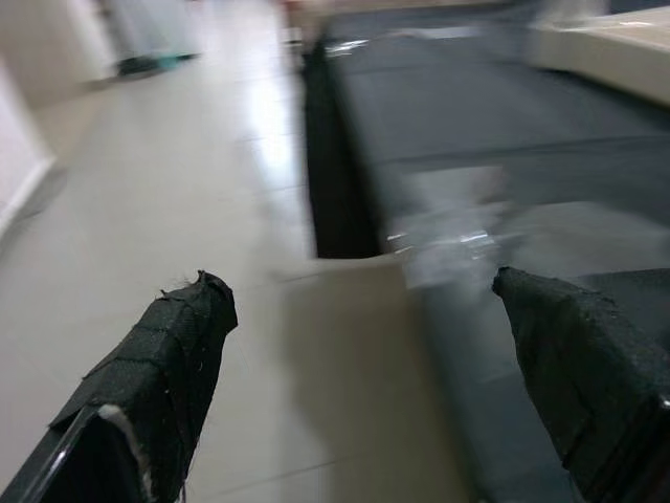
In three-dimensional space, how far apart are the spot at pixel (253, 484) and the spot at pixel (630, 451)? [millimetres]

Around 843mm.

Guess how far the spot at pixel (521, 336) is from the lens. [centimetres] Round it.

Around 9cm.

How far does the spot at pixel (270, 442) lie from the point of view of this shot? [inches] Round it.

Around 33in.

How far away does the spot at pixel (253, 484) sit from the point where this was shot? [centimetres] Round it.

Around 78cm.

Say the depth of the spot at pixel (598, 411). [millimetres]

Around 69mm.

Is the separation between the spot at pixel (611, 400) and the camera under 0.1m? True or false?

True.

